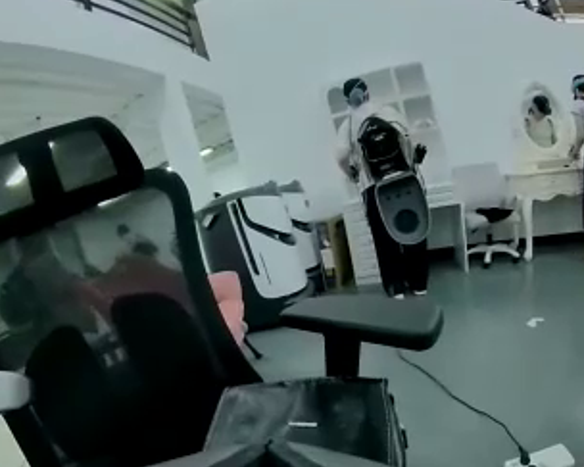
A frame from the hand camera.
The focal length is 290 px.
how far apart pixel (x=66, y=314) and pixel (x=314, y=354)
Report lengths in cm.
Approximately 145.8 centimeters.

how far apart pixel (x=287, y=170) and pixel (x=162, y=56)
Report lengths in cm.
Approximately 164.0 centimeters.

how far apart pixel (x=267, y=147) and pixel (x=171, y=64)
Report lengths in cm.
Approximately 125.9 centimeters.

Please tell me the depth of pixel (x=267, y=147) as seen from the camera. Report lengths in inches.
Maybe 121.5 inches.

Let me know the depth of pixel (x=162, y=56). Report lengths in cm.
Maybe 251.2 centimeters.

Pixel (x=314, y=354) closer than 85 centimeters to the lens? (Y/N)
N.

